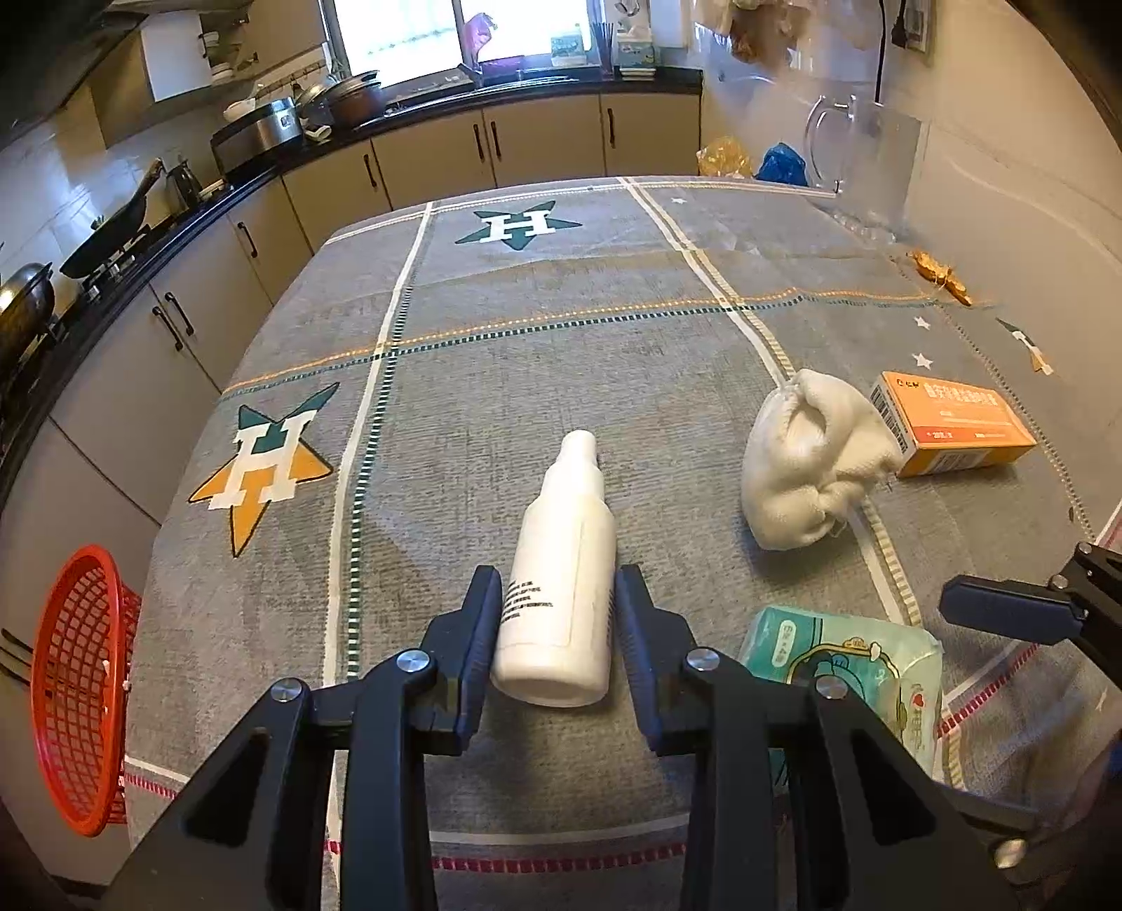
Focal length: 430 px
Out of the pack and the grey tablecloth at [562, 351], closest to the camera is the pack.
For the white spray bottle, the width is 1.1 inches.
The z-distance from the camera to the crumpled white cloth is 4.1 inches.
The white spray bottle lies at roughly 4.3 inches from the camera.
